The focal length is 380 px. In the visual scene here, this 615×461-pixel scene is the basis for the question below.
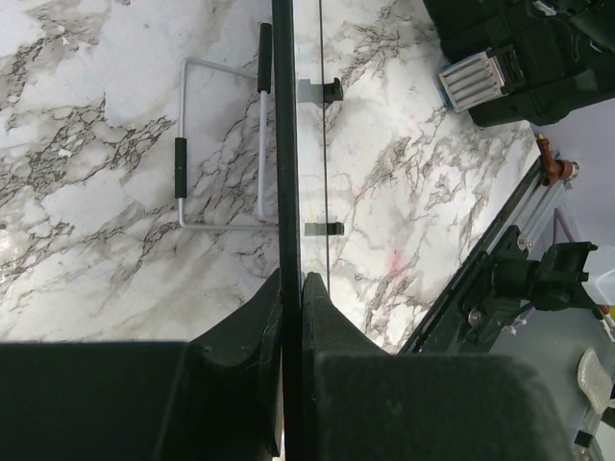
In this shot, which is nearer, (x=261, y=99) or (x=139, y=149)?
(x=139, y=149)

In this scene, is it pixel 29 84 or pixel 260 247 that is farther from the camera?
pixel 260 247

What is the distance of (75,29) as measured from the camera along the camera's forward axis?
0.291 meters

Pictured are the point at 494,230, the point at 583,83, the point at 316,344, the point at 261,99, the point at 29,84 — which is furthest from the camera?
the point at 494,230

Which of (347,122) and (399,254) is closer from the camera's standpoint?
(347,122)

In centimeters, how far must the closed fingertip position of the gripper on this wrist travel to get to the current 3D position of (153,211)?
22.0

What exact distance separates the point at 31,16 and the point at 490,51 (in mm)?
481

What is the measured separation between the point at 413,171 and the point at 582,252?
0.247m

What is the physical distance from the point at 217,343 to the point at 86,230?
0.271 m

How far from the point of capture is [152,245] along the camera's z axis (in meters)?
0.322

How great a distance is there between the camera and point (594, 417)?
32.02 inches

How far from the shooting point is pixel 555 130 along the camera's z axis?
708 millimetres

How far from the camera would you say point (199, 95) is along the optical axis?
34.5cm

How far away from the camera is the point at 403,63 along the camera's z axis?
1.628 ft

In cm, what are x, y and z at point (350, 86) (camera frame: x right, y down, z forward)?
(4.8, -17.6, 44.6)

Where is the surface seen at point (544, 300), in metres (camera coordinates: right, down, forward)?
(0.322, 0.089, 0.512)

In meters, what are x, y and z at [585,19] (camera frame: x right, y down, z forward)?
(0.190, -0.148, 0.256)

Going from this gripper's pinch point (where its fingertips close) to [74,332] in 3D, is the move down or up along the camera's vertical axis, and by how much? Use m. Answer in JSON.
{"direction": "down", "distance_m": 0.057}

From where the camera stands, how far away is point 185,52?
13.32 inches

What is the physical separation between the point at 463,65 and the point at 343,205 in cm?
26.3

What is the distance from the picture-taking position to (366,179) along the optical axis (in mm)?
460

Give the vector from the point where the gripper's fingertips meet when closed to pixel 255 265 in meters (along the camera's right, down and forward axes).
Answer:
(-0.048, 0.012, 0.228)

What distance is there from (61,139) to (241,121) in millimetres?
153

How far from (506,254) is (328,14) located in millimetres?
463

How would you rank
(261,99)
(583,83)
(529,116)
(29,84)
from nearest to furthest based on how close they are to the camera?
(29,84), (261,99), (583,83), (529,116)

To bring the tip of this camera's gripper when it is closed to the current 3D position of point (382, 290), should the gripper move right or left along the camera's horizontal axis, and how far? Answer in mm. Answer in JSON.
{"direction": "right", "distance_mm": 98}

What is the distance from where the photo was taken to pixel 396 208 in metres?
0.489
